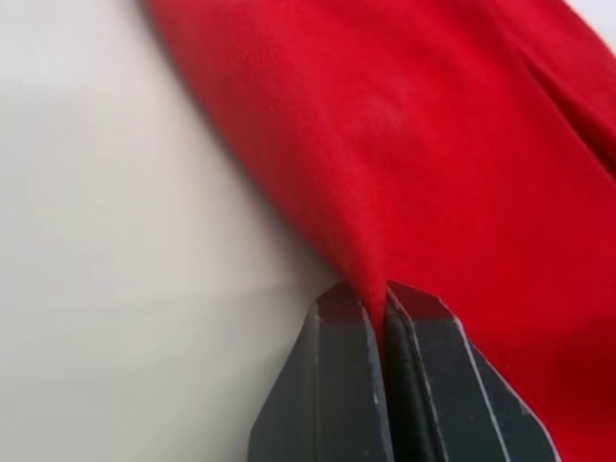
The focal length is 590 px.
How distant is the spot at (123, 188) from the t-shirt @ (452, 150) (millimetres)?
70

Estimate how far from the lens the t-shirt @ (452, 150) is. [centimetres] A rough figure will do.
13

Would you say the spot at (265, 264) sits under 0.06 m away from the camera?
No.

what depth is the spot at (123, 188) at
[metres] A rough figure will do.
0.10

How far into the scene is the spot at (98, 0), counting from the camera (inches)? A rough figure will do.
5

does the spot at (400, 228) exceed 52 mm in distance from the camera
Yes.

